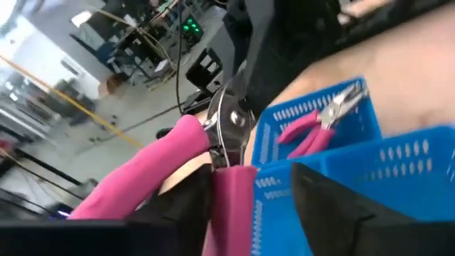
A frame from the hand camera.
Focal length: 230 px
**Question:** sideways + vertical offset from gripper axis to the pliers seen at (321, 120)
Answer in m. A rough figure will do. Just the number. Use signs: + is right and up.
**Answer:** 0.10, -0.03

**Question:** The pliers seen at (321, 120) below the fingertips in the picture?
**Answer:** no

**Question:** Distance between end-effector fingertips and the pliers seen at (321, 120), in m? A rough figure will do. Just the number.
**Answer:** 0.21

